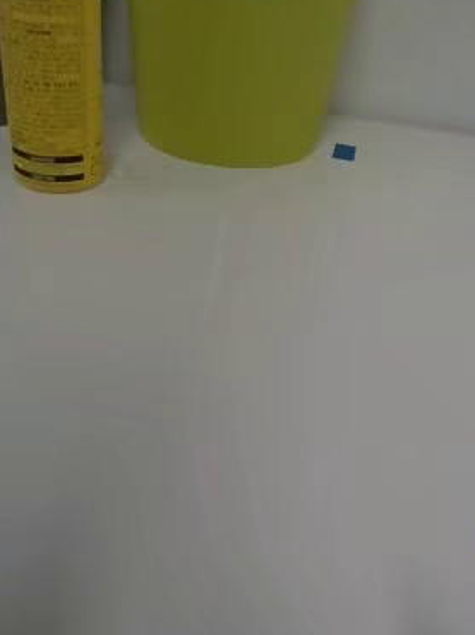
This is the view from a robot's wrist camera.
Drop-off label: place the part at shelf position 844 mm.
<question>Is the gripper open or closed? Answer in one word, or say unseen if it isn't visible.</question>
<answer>Unseen</answer>
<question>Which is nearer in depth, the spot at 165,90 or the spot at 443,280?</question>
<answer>The spot at 443,280.</answer>
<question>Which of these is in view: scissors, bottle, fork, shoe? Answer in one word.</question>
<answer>Bottle</answer>
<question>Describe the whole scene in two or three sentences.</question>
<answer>A plain white surface fills most of the picture and is mostly empty. At the top are the lower parts of a yellow printed container and a wider yellow-green container, with a small blue square to the right. Behind them is a pale wall.</answer>
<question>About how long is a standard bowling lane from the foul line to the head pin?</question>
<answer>About 18 metres (60 feet)</answer>
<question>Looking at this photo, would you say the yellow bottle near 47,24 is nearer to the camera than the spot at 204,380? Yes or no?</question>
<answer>No.</answer>
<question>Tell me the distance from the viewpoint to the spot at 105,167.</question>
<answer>52.0 centimetres.</answer>
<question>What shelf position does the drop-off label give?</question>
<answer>The label gives a shelf position of 844 mm.</answer>
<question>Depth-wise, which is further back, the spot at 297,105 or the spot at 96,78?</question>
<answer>The spot at 297,105.</answer>
